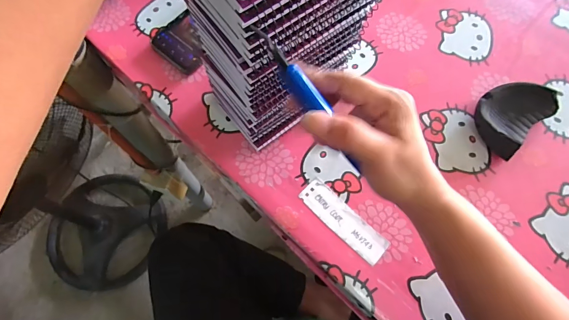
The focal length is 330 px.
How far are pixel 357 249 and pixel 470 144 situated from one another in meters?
0.185

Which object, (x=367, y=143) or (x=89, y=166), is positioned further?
(x=89, y=166)

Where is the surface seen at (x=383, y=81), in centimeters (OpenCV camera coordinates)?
(12.6, -10.1, 42.5)

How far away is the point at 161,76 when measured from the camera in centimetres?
43.3

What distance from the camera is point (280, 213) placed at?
36.8 cm

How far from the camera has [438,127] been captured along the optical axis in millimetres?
400

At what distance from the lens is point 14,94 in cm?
10.1

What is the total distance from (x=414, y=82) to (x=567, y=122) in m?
0.182

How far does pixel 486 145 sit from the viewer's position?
0.388 m

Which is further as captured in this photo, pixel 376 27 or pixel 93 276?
pixel 93 276

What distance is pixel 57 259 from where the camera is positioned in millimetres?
1147

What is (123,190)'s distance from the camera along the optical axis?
1.242 m

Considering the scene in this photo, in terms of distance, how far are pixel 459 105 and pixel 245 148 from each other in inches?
10.52

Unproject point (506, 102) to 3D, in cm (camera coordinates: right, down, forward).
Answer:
(25.9, -6.8, 38.9)

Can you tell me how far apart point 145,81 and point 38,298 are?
109.1cm

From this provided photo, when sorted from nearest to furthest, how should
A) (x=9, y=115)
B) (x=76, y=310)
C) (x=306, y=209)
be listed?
(x=9, y=115)
(x=306, y=209)
(x=76, y=310)

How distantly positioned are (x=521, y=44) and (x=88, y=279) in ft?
4.320

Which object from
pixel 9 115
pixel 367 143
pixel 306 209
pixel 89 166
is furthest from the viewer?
pixel 89 166

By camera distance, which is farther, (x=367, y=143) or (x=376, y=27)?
(x=376, y=27)

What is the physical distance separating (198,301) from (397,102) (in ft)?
1.505

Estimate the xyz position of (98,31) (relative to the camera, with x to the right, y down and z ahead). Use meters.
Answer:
(-0.253, -0.175, 0.456)

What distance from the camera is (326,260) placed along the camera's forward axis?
0.351 metres

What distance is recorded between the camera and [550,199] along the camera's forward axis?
14.44 inches
